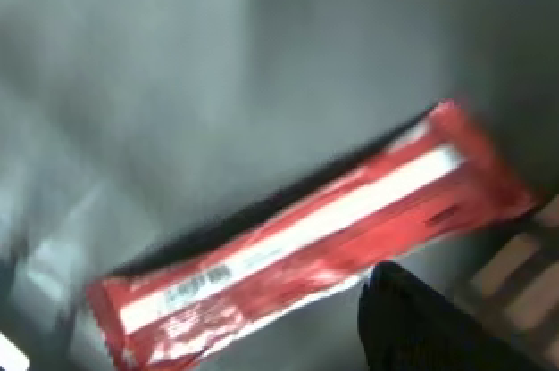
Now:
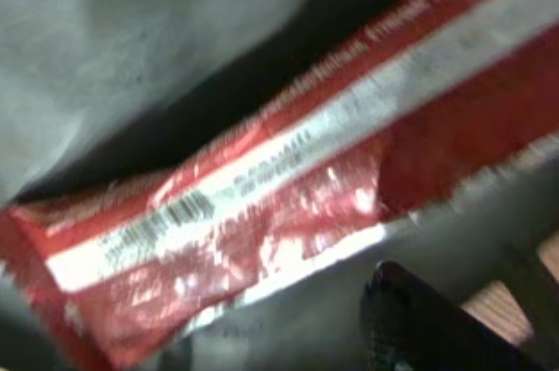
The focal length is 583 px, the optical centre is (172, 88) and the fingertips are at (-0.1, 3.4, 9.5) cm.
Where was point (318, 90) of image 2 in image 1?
[291, 216]
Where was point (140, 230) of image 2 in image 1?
[189, 284]
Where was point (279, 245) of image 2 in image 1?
[265, 299]
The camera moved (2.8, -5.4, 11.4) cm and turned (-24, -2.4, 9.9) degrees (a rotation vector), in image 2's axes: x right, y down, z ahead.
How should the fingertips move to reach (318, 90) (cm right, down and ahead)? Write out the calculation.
Match in image 1: (291, 216)
Lens distortion: small
Without the rotation = (291, 216) rotated by (24, 2.4, -9.9) degrees = (317, -56)
Shift in y = -56 - 90 = -146 px
Pixels from centre = -56 - 88 = -144 px
Depth = (focal length * move down - pixels from centre * move ahead) / shift = (583 * (-5.4) - (-144) * 11.4) / (-146) = (-3148.2 - (-1641.6)) / (-146) = -1506.6 / (-146) = 10.3 cm
Right of the camera = (x - centre x) * depth / focal length = (318 - 172) * 10.3 / 583 = 2.6 cm
Down from the camera = (y - centre y) * depth / focal length = (90 - 88) * 10.3 / 583 = 0.0 cm
Offset = (right, down, depth) - fingertips = (2.6, 0.0, 10.3) - (-0.1, 3.4, 9.5) = (2.7, -3.4, 0.8) cm
Is that point where the fingertips would close? no
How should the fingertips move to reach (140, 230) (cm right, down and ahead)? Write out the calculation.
Match in image 1: (189, 284)
Lens distortion: small
Without the rotation = (189, 284) rotated by (24, 2.4, -9.9) degrees = (224, 26)
Shift in y = 26 - 230 = -204 px
Pixels from centre = 26 - 88 = -62 px
Depth = (focal length * move down - pixels from centre * move ahead) / shift = (583 * (-5.4) - (-62) * 11.4) / (-204) = (-3148.2 - (-706.8)) / (-204) = -2441.4 / (-204) = 12.0 cm
Right of the camera = (x - centre x) * depth / focal length = (140 - 172) * 12.0 / 583 = -0.7 cm
Down from the camera = (y - centre y) * depth / focal length = (230 - 88) * 12.0 / 583 = 2.9 cm
Offset = (right, down, depth) - fingertips = (-0.7, 2.9, 12.0) - (-0.1, 3.4, 9.5) = (-0.6, -0.5, 2.5) cm
Is that point where the fingertips would close? no
